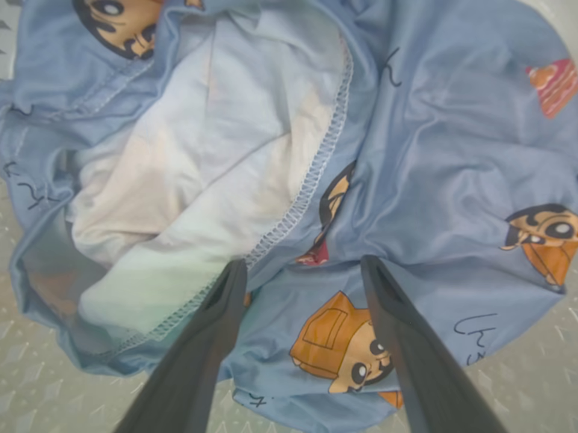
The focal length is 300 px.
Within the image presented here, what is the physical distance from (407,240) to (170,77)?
10.7cm

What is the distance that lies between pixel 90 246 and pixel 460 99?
0.137 metres

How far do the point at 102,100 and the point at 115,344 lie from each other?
0.303 feet

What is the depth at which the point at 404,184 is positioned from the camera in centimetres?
10.8

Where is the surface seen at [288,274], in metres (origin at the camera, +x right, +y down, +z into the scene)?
(0.000, 0.023, 0.117)

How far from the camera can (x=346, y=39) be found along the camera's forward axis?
0.304 ft

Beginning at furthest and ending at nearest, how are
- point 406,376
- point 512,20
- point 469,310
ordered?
point 469,310 > point 512,20 > point 406,376

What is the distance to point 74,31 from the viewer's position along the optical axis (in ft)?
0.306

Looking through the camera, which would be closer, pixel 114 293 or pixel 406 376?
pixel 406 376

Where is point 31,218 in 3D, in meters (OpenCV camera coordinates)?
(-0.098, 0.001, 0.112)

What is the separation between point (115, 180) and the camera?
0.348 ft

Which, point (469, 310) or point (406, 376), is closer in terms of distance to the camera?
point (406, 376)

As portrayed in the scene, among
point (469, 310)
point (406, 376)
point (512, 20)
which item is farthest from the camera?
point (469, 310)

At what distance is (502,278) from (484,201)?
0.034m

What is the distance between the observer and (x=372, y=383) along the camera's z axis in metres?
0.130

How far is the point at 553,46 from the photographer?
3.59 inches

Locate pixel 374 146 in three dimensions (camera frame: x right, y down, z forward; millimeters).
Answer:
(30, -25, 104)

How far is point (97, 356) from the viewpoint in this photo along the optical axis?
0.378 ft

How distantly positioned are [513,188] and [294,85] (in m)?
0.087

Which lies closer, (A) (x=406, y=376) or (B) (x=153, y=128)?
(A) (x=406, y=376)

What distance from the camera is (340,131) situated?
0.105 m

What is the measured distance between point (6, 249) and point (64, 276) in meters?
0.031

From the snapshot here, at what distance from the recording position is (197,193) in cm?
10.5
